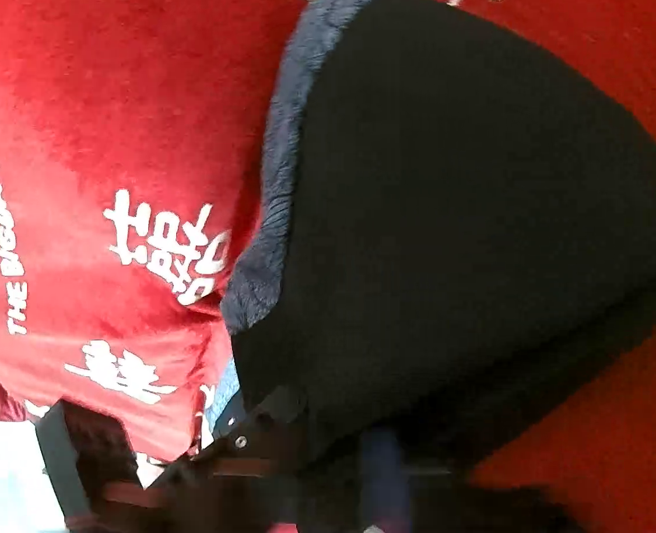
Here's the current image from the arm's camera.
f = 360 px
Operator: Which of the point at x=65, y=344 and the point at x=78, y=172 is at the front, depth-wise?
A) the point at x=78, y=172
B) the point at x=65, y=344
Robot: A
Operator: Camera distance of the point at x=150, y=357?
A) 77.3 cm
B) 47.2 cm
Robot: B
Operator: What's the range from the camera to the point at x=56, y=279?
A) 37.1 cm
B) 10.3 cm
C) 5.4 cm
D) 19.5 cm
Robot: A
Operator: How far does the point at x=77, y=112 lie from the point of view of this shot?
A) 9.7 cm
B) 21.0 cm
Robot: B
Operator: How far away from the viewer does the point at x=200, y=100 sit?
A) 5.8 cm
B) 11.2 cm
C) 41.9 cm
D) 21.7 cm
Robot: D
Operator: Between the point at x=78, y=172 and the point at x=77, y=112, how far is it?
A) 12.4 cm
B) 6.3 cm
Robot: B
